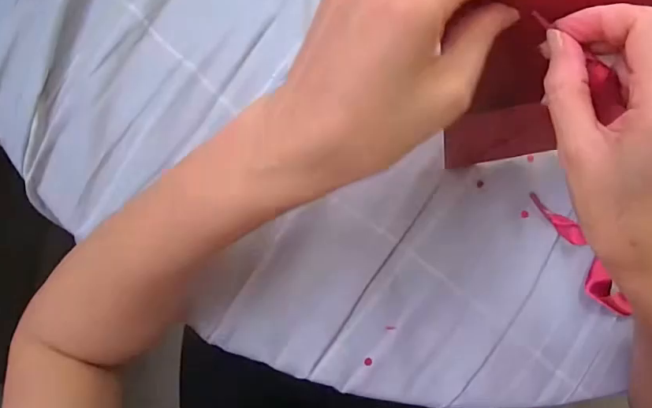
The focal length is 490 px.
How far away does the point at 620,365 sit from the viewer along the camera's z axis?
0.28 metres

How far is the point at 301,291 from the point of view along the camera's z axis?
283 mm

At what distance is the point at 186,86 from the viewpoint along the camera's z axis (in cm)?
29.4

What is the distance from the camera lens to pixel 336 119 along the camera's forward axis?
0.17 m

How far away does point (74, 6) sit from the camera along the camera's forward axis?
30.3 cm

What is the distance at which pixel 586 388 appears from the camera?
27.8cm

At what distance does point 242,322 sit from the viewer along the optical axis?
281 millimetres

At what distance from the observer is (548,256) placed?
29.0cm

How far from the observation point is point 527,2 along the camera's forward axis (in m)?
0.18
